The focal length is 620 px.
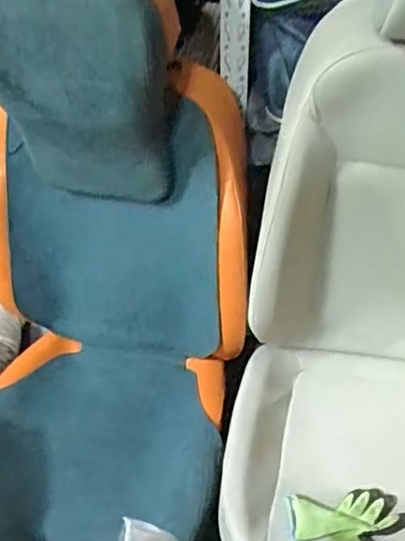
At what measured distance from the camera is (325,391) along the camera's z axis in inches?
48.03

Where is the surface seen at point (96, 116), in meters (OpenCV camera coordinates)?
(-0.160, -0.229, 0.979)

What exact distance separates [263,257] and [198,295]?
243 millimetres

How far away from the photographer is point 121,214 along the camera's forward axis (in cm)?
118.0

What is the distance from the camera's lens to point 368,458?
118.1cm

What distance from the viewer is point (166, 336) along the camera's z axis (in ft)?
4.444

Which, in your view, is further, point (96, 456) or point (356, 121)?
point (96, 456)

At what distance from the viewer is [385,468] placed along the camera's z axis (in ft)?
3.817

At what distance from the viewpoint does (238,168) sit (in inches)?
47.16

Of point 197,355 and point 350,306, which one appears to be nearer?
point 350,306

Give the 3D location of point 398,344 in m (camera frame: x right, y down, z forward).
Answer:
(0.381, 0.146, 1.176)

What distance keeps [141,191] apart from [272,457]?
1.736 ft

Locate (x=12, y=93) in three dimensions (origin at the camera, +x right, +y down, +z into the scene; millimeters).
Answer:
(-288, -264, 992)

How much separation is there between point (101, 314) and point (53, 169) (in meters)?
0.366

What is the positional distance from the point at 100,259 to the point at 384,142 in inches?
24.11

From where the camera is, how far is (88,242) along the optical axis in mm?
1252

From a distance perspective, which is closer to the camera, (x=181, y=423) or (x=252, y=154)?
(x=252, y=154)

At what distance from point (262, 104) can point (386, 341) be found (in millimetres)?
498

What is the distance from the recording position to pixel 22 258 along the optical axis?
4.326 ft

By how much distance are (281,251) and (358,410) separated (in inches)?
14.78

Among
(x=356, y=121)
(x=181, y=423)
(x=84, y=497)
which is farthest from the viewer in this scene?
(x=181, y=423)

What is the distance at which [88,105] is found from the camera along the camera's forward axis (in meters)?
0.963

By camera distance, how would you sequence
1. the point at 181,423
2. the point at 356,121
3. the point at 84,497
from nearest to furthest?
the point at 356,121 → the point at 84,497 → the point at 181,423
